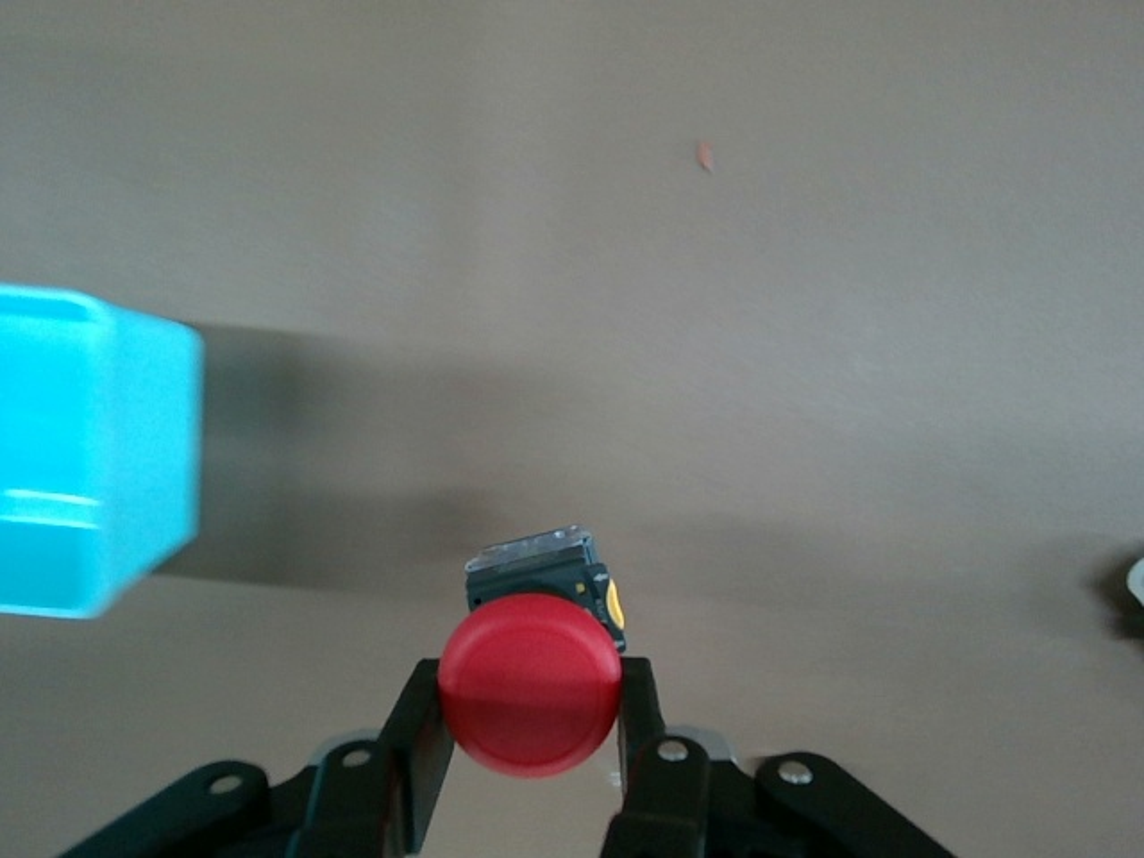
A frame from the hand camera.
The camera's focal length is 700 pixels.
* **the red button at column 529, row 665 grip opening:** 37 millimetres
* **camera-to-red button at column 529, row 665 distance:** 140 millimetres
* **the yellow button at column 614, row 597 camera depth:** 187 millimetres
